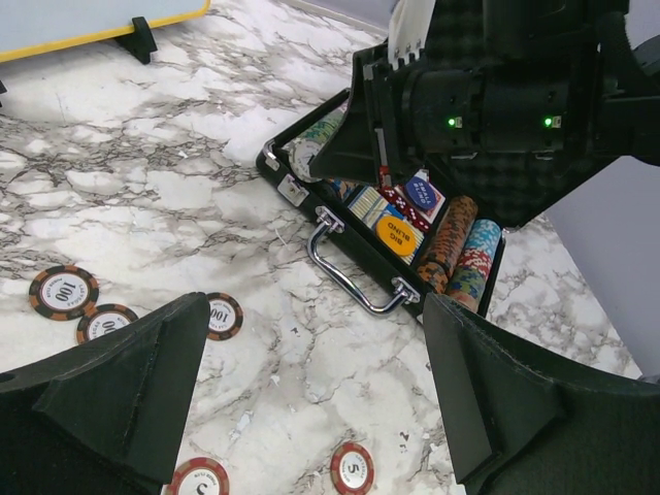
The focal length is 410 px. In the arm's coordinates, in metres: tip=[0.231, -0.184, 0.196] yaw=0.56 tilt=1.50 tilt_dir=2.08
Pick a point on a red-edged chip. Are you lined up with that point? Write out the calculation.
Red-edged chip: pixel (352, 468)
Going straight down, the gripper lands at: (188, 411)
Gap right in the image ≈ 0.133 m
Gap up in the image ≈ -0.028 m
Image right, in the arm's axes = (cos(yaw), sin(yaw)) = (cos(0.56), sin(0.56)) = (0.847, 0.531)
Image up, in the arm's axes = (-sin(yaw), cos(yaw)) = (-0.531, 0.847)
Move = gap right × image right + gap up × image up = 0.133 × (0.847, 0.531) + (-0.028) × (-0.531, 0.847) = (0.128, 0.047) m
New position = tip + move = (0.231, -0.184) + (0.128, 0.047) = (0.359, -0.137) m
Distance to move = √(0.128² + 0.047²) = 0.136 m
Lined up (within 0.02 m)? 0.136 ≥ 0.02, so no
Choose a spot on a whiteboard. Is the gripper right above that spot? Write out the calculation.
Whiteboard: pixel (35, 26)
Going straight down, the gripper lands at: (188, 411)
Gap right in the image ≈ -0.183 m
Gap up in the image ≈ 0.259 m
Image right, in the arm's axes = (cos(yaw), sin(yaw)) = (cos(0.56), sin(0.56)) = (0.847, 0.531)
Image up, in the arm's axes = (-sin(yaw), cos(yaw)) = (-0.531, 0.847)
Move = gap right × image right + gap up × image up = -0.183 × (0.847, 0.531) + 0.259 × (-0.531, 0.847) = (-0.293, 0.122) m
New position = tip + move = (0.231, -0.184) + (-0.293, 0.122) = (-0.062, -0.062) m
Distance to move = √((-0.293)² + 0.122²) = 0.317 m
Lined up (within 0.02 m)? 0.317 ≥ 0.02, so no
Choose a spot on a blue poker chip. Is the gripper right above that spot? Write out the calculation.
Blue poker chip: pixel (420, 193)
Going straight down, the gripper lands at: (188, 411)
Gap right in the image ≈ 0.215 m
Gap up in the image ≈ 0.271 m
Image right, in the arm's axes = (cos(yaw), sin(yaw)) = (cos(0.56), sin(0.56)) = (0.847, 0.531)
Image up, in the arm's axes = (-sin(yaw), cos(yaw)) = (-0.531, 0.847)
Move = gap right × image right + gap up × image up = 0.215 × (0.847, 0.531) + 0.271 × (-0.531, 0.847) = (0.038, 0.344) m
New position = tip + move = (0.231, -0.184) + (0.038, 0.344) = (0.269, 0.160) m
Distance to move = √(0.038² + 0.344²) = 0.346 m
Lined up (within 0.02 m)? 0.346 ≥ 0.02, so no
